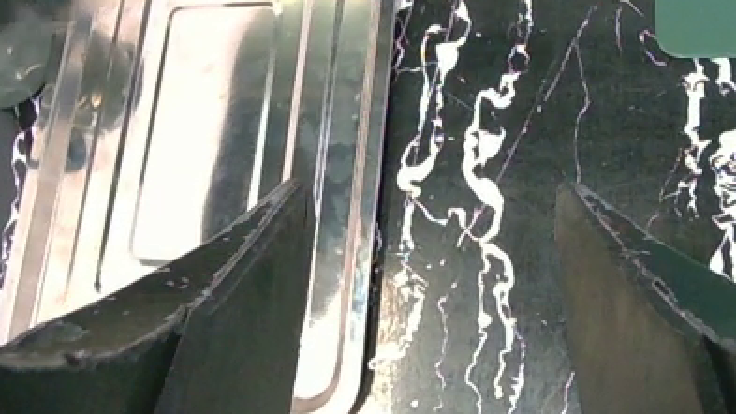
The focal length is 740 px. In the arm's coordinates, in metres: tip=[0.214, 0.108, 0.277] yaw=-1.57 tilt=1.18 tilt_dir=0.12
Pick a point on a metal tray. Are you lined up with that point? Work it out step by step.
Metal tray: pixel (191, 133)
Spot straight below the gripper: (586, 276)
Offset right in the image ≈ -0.251 m
Offset up in the image ≈ 0.097 m
Image right, in the arm's axes = (cos(yaw), sin(yaw)) = (cos(-1.57), sin(-1.57)) = (0.001, -1.000)
Image up, in the arm's axes = (-sin(yaw), cos(yaw)) = (1.000, 0.001)
Move = offset right × image right + offset up × image up = -0.251 × (0.001, -1.000) + 0.097 × (1.000, 0.001) = (0.097, 0.251) m
Target = tip + move = (0.214, 0.108) + (0.097, 0.251) = (0.311, 0.359) m
Length of the move = √(0.097² + 0.251²) = 0.269 m
Lined up (within 0.02 m)? 0.269 ≥ 0.02, so no
